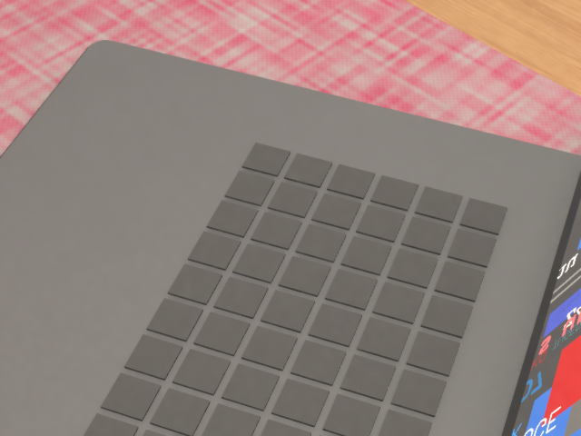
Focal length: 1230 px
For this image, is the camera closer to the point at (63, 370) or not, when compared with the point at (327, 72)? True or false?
True
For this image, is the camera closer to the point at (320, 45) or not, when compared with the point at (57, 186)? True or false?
False
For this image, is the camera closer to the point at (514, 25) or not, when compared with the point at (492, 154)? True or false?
False
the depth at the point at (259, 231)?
The distance between the camera and the point at (259, 231) comes out to 495mm.
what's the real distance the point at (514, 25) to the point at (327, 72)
The distance from the point at (514, 25) to the point at (327, 72) is 1388mm.
